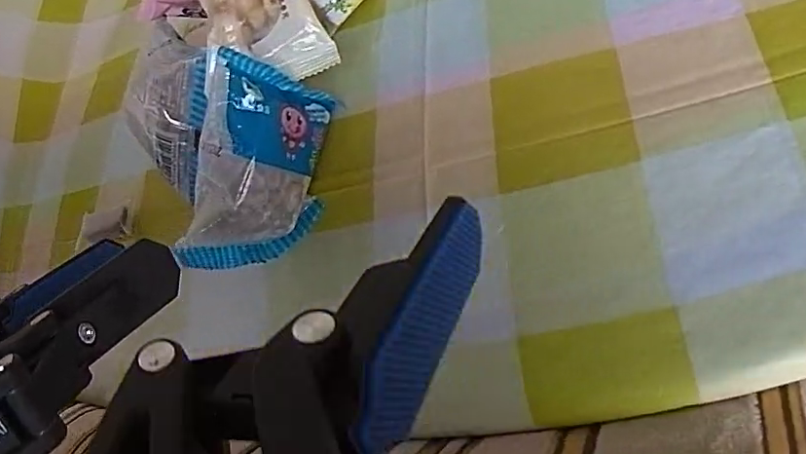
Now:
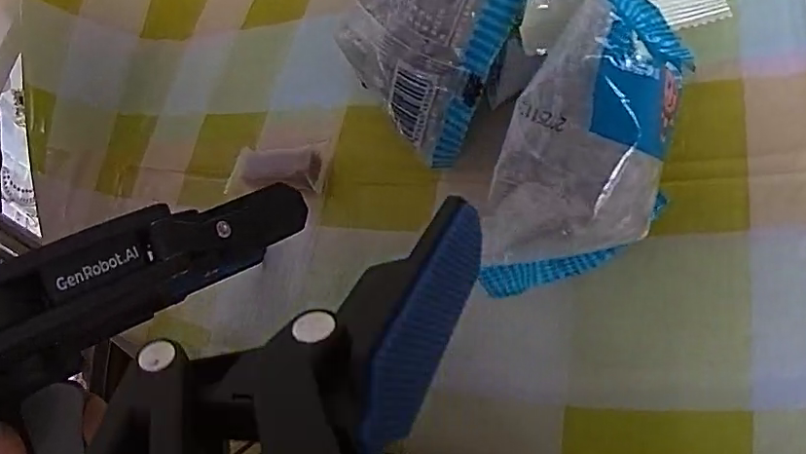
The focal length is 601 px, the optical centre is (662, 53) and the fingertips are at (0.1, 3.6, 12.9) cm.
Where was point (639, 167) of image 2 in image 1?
[264, 174]
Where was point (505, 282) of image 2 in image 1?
[206, 259]
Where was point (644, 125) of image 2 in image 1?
[259, 144]
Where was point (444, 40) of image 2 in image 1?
[175, 108]
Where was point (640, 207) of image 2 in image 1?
[279, 204]
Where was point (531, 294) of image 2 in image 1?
[233, 270]
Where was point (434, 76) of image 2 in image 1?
[176, 135]
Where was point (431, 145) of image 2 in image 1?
[186, 186]
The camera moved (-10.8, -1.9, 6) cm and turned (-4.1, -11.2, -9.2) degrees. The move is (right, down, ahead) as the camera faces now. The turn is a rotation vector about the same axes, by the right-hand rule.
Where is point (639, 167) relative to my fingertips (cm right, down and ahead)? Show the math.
In image 1: (264, 174)
Lens distortion: too large to triangulate
Estimated depth ≈ 14.9 cm
Right of the camera = (x - centre x) · depth / focal length = (639 - 662) · 14.9 / 601 = -0.6 cm
Down from the camera = (y - centre y) · depth / focal length = (167 - 53) · 14.9 / 601 = 2.8 cm
Offset = (right, down, depth) - fingertips = (-0.6, 2.8, 14.9) - (0.1, 3.6, 12.9) = (-0.7, -0.8, 2.0) cm
Between the fingers? no
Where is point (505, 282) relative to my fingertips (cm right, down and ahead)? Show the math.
In image 1: (206, 259)
Lens distortion: too large to triangulate
Estimated depth ≈ 14.3 cm
Right of the camera ≈ -4.0 cm
Down from the camera ≈ 5.9 cm
Offset = (right, down, depth) - fingertips = (-4.0, 5.9, 14.3) - (0.1, 3.6, 12.9) = (-4.1, 2.3, 1.4) cm
Between the fingers? no
